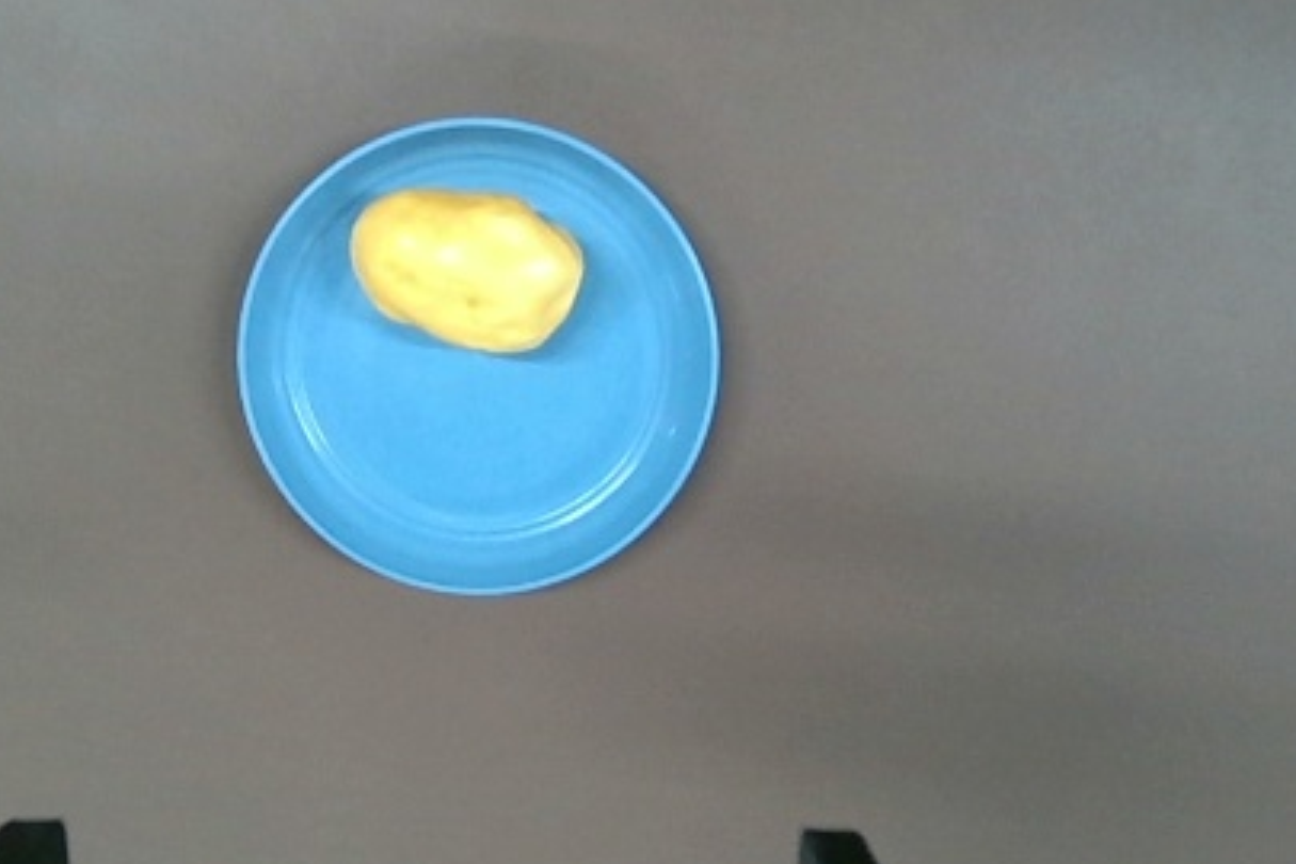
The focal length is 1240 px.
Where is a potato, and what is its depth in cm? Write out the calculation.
Location: (465, 264)
Edges: (354, 238), (574, 293)
Size in pixels = √((574 − 354)² + (293 − 238)²) = 227 px
Physical size ≈ 8.7 cm
Depth = focal length × physical size / size in pixels = 1240 × 8.7 / 227 = 47.5 cm
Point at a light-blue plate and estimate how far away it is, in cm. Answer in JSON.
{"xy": [484, 481], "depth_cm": 53.0}
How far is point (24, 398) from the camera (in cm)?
54.1
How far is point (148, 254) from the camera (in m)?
0.529
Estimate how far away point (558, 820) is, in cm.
56.6
